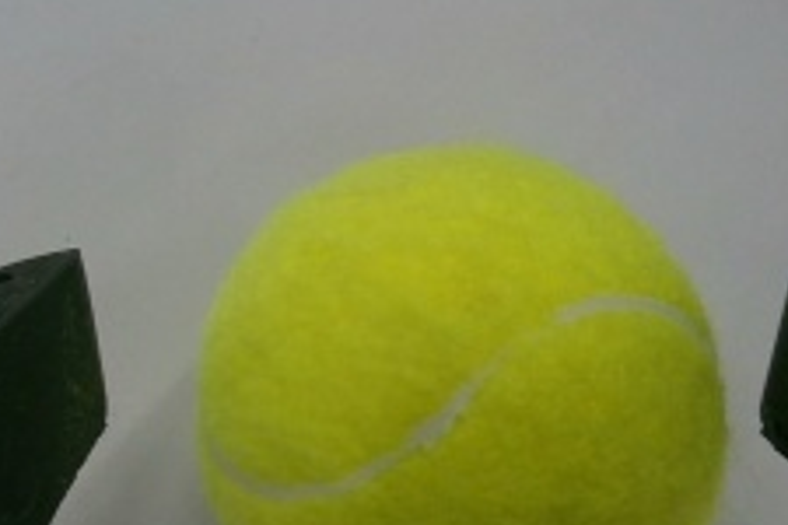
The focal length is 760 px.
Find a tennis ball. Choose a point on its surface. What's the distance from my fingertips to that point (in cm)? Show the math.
Where the fingertips would meet: at (418, 320), depth ~ 10.8 cm
Tennis ball: at (464, 407), depth ~ 6.8 cm
Ahead = object depth - fingertip depth = 6.8 - 10.8 = -4.0 cm
Right of the fingertips ~ 0.2 cm
Down from the fingertips ~ 0.9 cm
Straight-line distance = sqrt(ahead**2 + right**2 + down**2) = sqrt((-4.0)**2 + 0.2**2 + 0.9**2) = 4.1 cm
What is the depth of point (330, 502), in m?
0.072
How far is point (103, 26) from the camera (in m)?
0.144
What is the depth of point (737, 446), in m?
0.138
